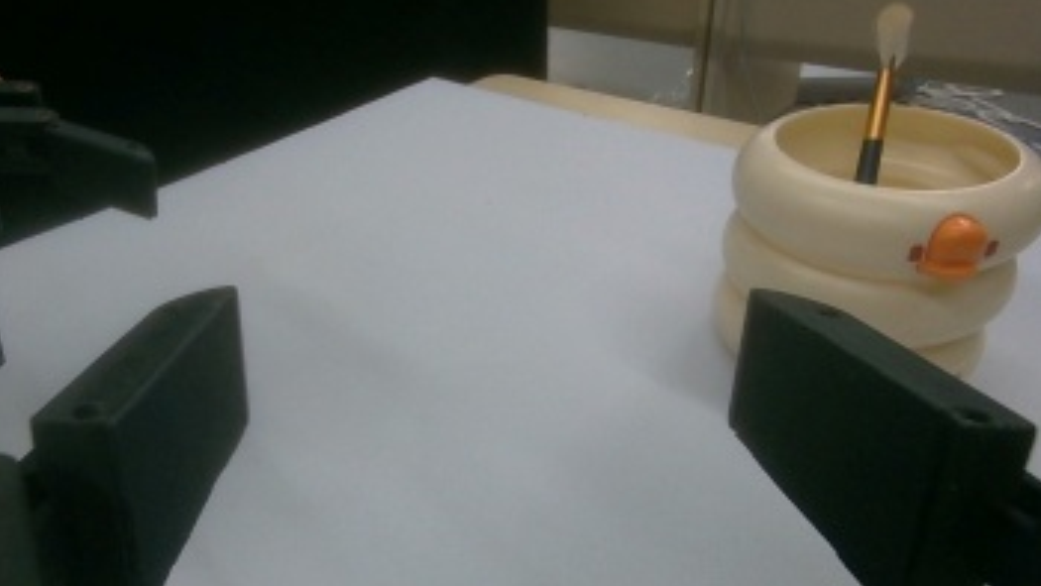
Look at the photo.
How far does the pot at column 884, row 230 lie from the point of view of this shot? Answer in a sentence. Seen from the camera, the pot at column 884, row 230 lies at a depth of 21.7 cm.
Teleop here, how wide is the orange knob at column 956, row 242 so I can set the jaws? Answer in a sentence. From the image, the width of the orange knob at column 956, row 242 is estimated at 1.8 cm.
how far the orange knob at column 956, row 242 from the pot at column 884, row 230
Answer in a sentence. As the crow flies, the orange knob at column 956, row 242 to the pot at column 884, row 230 is 2.0 cm.
